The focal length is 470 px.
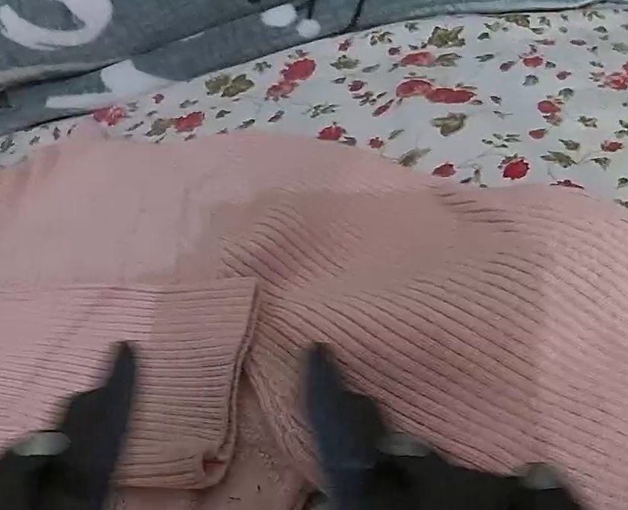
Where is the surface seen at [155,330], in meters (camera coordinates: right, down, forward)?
(-0.051, 0.025, 0.147)

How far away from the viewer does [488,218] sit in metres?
0.146

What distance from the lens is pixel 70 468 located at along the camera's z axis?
70 mm

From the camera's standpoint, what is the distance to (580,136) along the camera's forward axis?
180mm

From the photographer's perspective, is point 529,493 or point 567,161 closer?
point 529,493

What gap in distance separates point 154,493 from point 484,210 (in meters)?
0.131

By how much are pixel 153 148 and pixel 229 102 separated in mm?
56

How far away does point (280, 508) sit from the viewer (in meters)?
0.106

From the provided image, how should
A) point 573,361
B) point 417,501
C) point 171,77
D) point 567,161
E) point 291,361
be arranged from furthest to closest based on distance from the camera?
point 171,77, point 567,161, point 291,361, point 573,361, point 417,501

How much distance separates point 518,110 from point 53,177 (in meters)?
0.258

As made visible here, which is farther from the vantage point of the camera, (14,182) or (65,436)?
(14,182)

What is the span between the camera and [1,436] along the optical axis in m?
0.130

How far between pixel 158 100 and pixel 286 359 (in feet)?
0.761

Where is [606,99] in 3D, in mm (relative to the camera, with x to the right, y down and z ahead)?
(148, -72, 192)

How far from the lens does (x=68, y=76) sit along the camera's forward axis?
30.8 centimetres

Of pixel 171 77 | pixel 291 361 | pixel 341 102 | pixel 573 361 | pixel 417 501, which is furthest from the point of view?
pixel 171 77

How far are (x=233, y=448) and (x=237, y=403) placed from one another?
13 millimetres

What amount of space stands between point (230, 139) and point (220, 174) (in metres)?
0.028

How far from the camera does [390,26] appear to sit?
10.62 inches

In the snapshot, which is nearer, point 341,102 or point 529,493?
point 529,493

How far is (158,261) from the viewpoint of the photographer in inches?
7.21

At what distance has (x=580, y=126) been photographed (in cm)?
18.4

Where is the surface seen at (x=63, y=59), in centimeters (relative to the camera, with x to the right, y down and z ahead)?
(-17.9, -14.6, 29.1)
